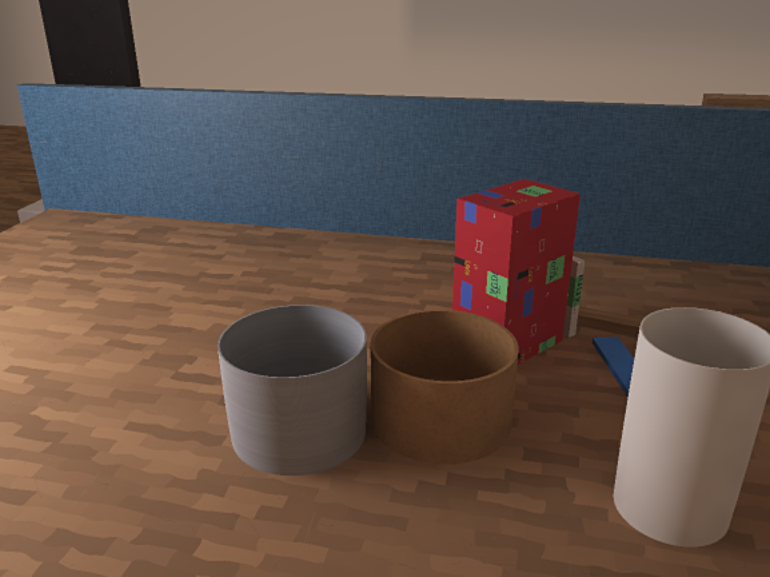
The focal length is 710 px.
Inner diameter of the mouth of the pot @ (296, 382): 13 centimeters
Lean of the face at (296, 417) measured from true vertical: 1°
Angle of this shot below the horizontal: 25°
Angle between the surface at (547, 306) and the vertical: 0°
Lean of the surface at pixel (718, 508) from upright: 1°
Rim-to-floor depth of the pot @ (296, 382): 10 centimeters
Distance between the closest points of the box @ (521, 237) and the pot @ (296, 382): 15 centimeters
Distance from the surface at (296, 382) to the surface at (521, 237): 27 centimeters
